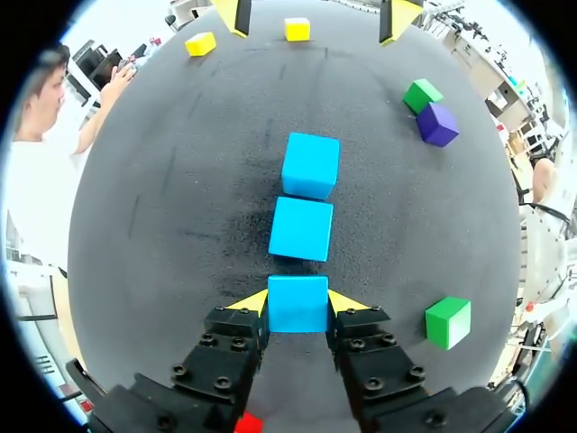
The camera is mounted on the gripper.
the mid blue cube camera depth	97mm
